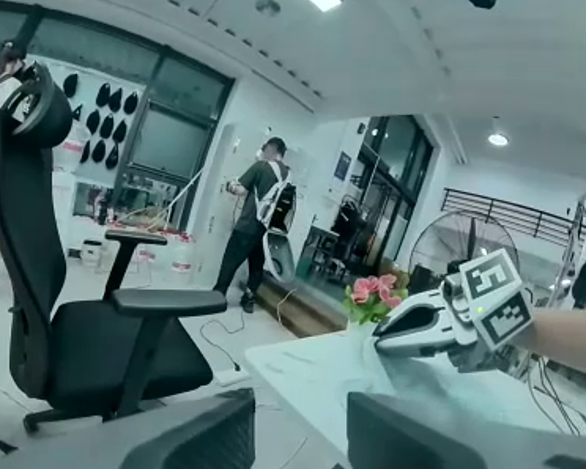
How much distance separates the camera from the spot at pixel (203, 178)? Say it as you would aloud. two hundred eighty-five centimetres
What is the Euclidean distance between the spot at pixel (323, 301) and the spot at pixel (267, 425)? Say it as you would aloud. one hundred eighty-one centimetres
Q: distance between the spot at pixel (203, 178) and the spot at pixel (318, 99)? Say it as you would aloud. two hundred four centimetres
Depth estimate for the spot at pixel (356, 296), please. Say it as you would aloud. forty-one centimetres
